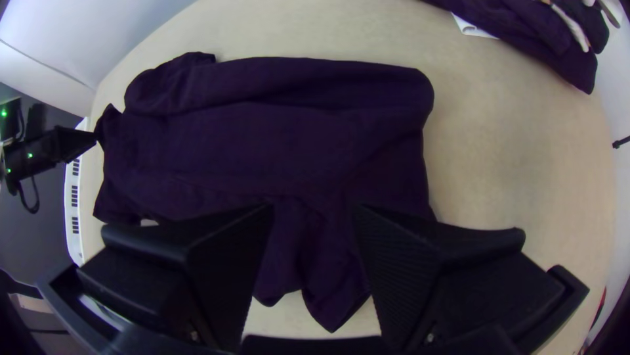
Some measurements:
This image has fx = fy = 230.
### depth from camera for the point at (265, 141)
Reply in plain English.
Its depth is about 7 inches.

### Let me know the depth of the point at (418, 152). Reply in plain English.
6 inches or so.

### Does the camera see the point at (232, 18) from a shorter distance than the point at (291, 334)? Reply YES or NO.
NO

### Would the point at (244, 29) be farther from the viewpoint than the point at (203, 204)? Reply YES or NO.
YES

